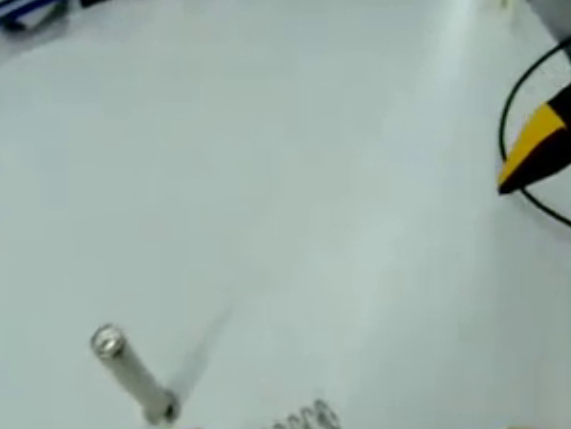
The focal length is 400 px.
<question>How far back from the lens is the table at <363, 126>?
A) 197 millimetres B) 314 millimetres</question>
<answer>B</answer>
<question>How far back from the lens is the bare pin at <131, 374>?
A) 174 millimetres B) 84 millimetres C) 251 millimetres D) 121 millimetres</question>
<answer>D</answer>
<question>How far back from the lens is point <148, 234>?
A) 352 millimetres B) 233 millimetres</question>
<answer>B</answer>
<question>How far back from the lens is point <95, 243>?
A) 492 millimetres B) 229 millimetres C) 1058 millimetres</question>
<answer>B</answer>
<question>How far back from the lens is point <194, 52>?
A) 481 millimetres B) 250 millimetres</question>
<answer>A</answer>
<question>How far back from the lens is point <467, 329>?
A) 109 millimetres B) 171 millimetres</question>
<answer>B</answer>
